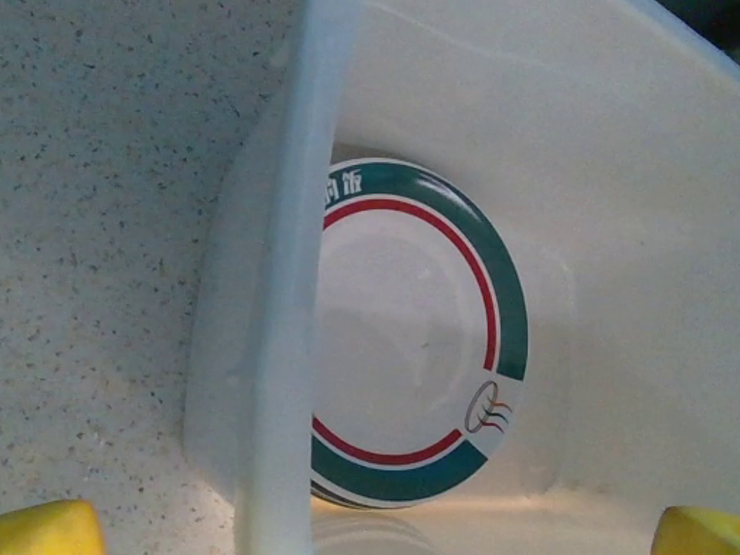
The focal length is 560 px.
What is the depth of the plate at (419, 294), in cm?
29.7
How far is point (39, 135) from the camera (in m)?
0.26
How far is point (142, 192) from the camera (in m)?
0.28
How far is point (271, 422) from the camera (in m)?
0.12
